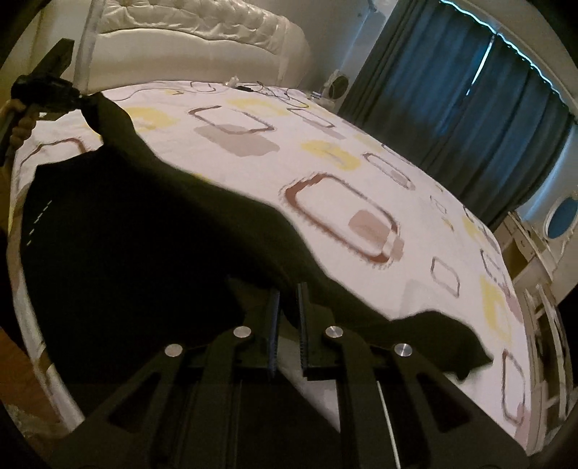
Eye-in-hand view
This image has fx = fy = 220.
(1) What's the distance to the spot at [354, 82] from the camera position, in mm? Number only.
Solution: 2299
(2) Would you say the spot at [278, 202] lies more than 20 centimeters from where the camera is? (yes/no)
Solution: yes
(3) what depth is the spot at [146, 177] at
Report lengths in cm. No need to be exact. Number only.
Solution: 16
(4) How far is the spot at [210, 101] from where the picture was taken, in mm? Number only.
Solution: 705
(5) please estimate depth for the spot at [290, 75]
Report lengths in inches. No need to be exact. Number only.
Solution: 53
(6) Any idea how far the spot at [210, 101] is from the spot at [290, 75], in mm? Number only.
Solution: 966
